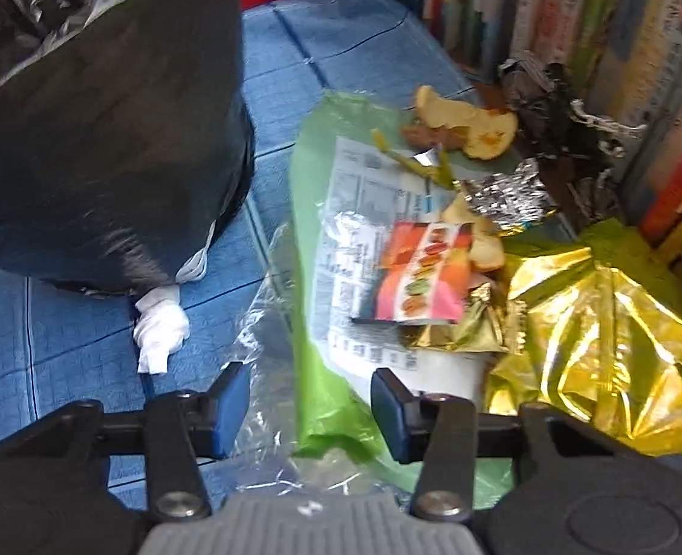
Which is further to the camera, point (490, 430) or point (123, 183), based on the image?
point (123, 183)

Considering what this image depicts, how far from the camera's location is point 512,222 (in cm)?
26.9

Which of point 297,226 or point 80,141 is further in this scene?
point 297,226

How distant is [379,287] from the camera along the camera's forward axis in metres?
0.23

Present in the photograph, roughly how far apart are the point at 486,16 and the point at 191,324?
35.5 cm

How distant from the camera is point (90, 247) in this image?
7.26 inches

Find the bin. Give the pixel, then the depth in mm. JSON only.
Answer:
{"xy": [86, 140], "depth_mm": 130}

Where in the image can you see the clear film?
(269,394)

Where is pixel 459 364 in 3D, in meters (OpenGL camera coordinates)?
(0.064, -0.046, -0.234)

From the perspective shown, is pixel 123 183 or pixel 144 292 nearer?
pixel 123 183

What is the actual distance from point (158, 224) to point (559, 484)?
201 millimetres

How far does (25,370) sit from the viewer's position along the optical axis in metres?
0.29

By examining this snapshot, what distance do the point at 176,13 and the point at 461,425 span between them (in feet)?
0.50

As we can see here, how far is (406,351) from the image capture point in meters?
0.23

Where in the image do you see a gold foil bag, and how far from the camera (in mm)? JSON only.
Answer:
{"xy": [601, 327], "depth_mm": 204}

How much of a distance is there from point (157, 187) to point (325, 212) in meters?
0.10

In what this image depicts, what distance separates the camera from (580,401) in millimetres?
197

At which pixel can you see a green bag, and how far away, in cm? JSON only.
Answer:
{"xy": [317, 243], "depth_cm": 23.7}

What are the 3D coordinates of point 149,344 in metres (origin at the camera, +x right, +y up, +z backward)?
(-0.121, -0.043, -0.264)

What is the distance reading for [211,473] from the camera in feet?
0.83

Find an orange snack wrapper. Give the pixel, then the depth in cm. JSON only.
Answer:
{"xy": [426, 273], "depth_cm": 22.4}

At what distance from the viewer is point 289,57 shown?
41.2 centimetres
